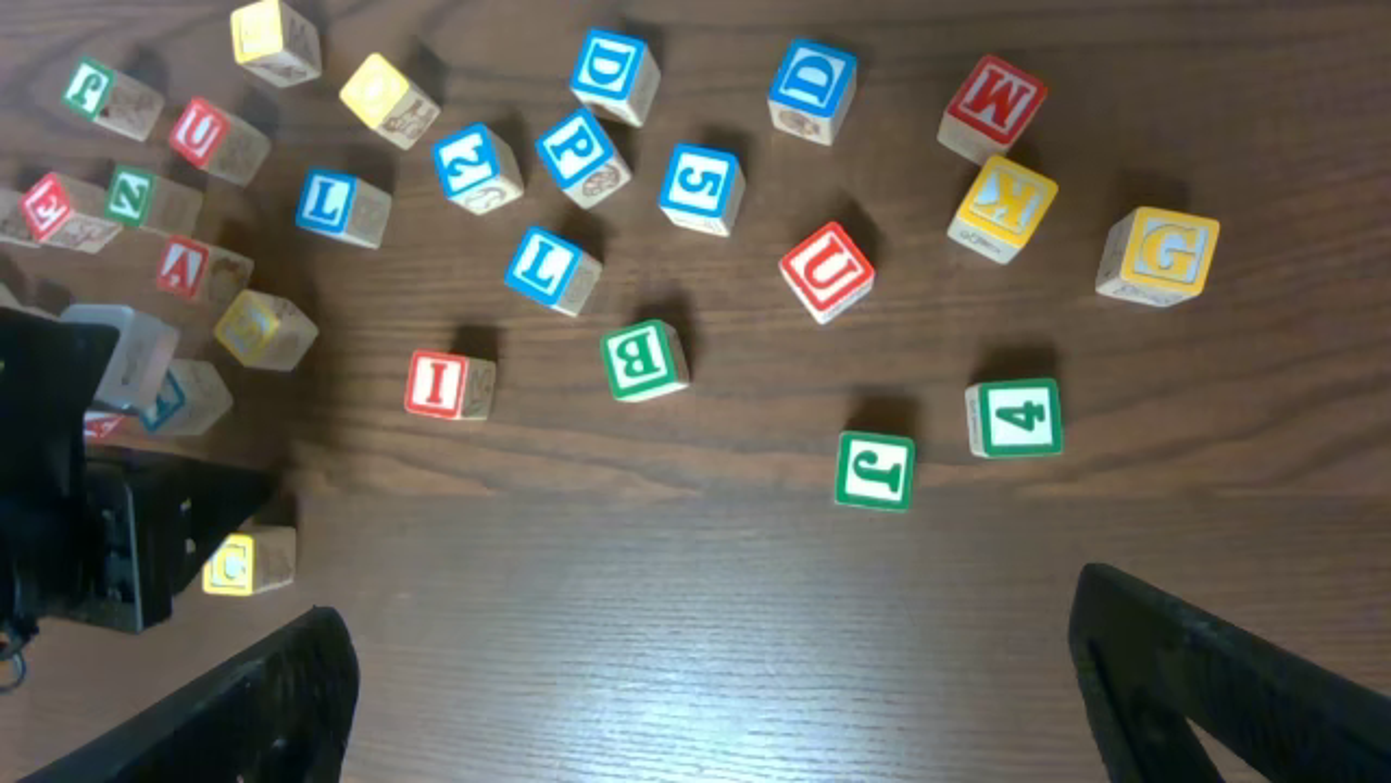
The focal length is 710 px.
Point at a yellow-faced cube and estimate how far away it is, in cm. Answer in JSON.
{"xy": [1011, 194], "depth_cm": 28.6}
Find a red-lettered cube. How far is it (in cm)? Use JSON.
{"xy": [829, 272], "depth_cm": 30.0}
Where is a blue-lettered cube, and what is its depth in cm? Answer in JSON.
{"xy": [813, 85], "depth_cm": 30.5}
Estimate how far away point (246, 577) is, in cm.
35.2
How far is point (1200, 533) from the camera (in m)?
0.29
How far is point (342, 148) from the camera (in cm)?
39.0
